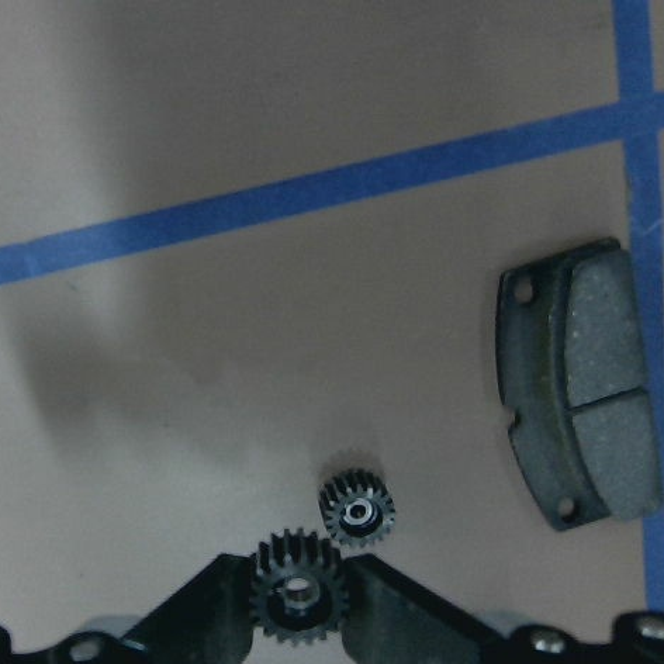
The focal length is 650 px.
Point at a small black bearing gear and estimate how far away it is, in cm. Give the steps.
Position in the image: (298, 591)
Opposite edges: (252, 587), (345, 587)
Apparent size = 345 - 252 = 93 px
Real size ~ 1.9 cm
Distance = focal length * real size / apparent size = 650 * 1.9 / 93 = 13.3 cm
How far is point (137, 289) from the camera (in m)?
0.182
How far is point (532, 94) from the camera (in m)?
0.176
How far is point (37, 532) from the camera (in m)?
0.200
